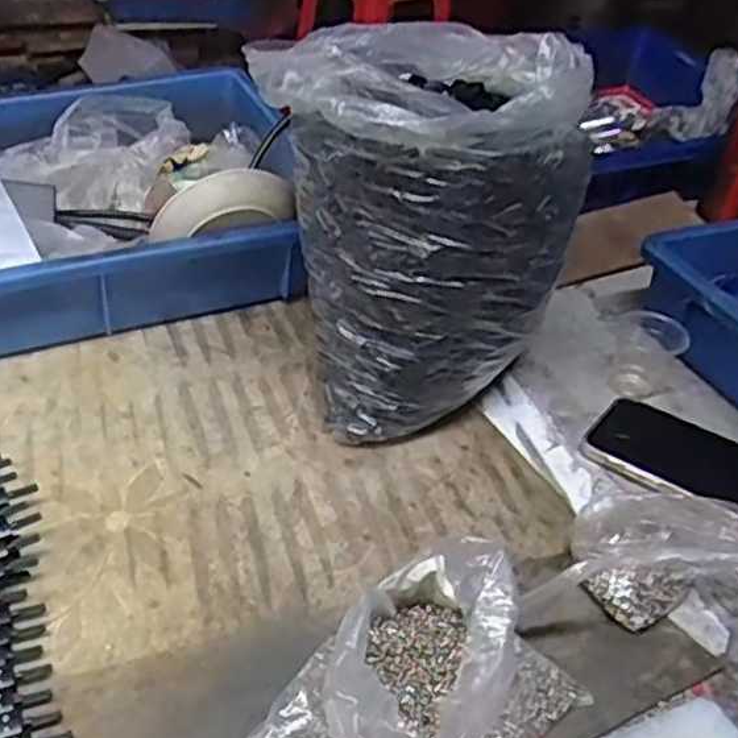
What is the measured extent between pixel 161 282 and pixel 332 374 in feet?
0.50

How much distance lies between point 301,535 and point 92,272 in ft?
0.78

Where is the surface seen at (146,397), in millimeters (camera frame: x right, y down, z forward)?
(-159, 20, 584)

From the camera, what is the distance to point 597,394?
63.2 centimetres

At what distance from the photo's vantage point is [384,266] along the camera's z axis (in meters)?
0.51

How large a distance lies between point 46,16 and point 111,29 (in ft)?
0.73

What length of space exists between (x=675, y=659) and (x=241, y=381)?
33.8 cm

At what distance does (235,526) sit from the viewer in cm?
50.3

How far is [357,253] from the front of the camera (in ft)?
1.69

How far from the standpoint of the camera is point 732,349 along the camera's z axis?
1.968 feet

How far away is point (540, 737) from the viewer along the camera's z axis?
1.345 ft

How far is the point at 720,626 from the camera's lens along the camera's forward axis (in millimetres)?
475

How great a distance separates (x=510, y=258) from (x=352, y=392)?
0.441 feet

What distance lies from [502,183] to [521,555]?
0.719ft

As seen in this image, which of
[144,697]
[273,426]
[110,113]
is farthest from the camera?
[110,113]

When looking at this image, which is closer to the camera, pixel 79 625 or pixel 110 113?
pixel 79 625

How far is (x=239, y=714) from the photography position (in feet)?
1.34

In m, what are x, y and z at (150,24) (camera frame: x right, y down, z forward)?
(-0.580, -0.911, 2.227)

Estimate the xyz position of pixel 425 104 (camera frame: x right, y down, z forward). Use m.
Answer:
(0.028, -0.135, 0.441)

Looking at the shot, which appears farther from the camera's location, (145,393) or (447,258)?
(145,393)

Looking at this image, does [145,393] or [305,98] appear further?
[145,393]

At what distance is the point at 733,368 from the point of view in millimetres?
609

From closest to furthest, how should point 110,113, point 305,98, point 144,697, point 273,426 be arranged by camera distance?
point 144,697, point 305,98, point 273,426, point 110,113
